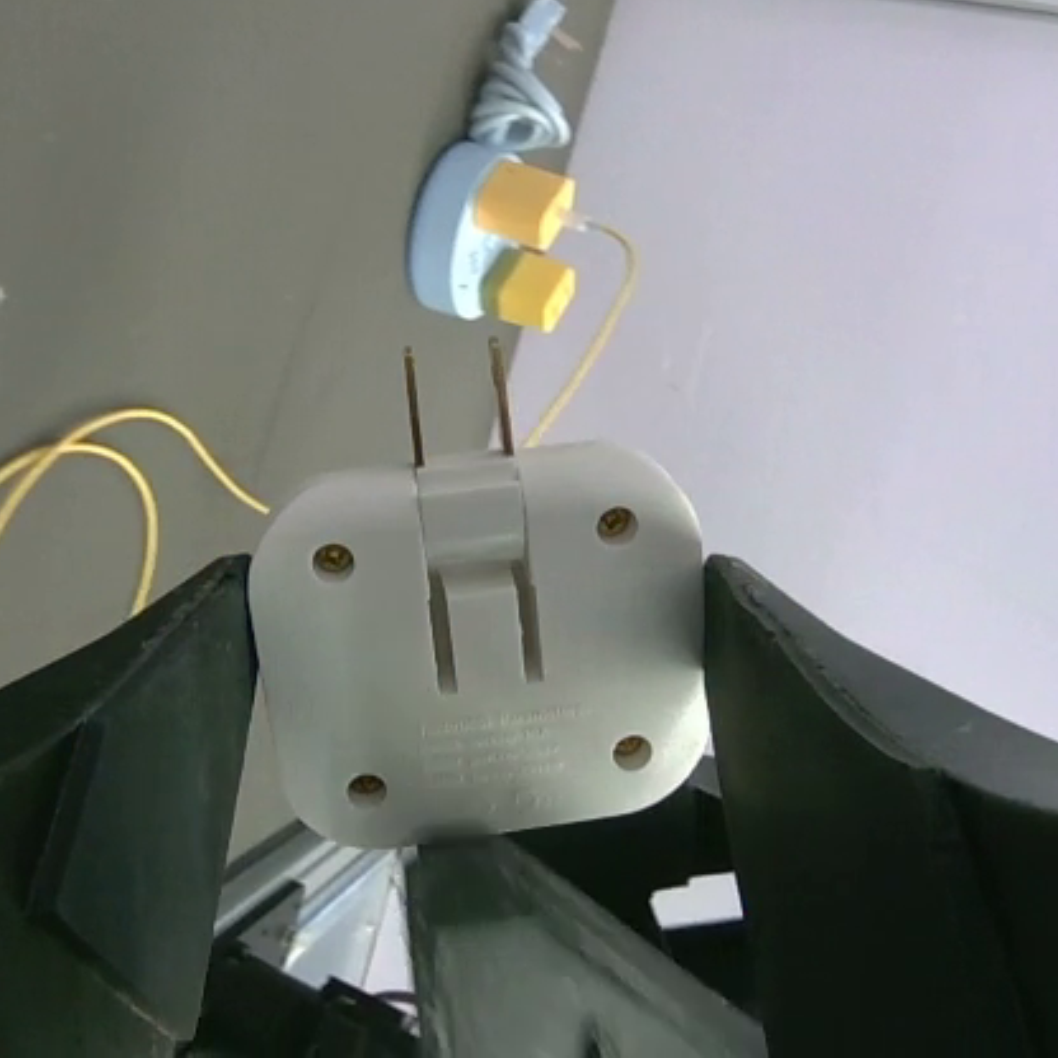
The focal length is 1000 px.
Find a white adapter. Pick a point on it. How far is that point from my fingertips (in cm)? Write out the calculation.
Where the fingertips would meet: pixel (477, 577), depth ≈ 14.9 cm
White adapter: pixel (476, 624), depth ≈ 13.7 cm
Ahead = object depth - fingertip depth = 13.7 - 14.9 = -1.2 cm
Right of the fingertips ≈ 0.0 cm
Down from the fingertips ≈ 0.5 cm
Straight-line distance = sqrt(ahead^2 + right^2 + down^2) = sqrt((-1.2)^2 + 0.0^2 + 0.5^2) = 1.3 cm
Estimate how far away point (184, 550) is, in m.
0.44
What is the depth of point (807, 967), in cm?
9.6
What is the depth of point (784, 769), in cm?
10.2
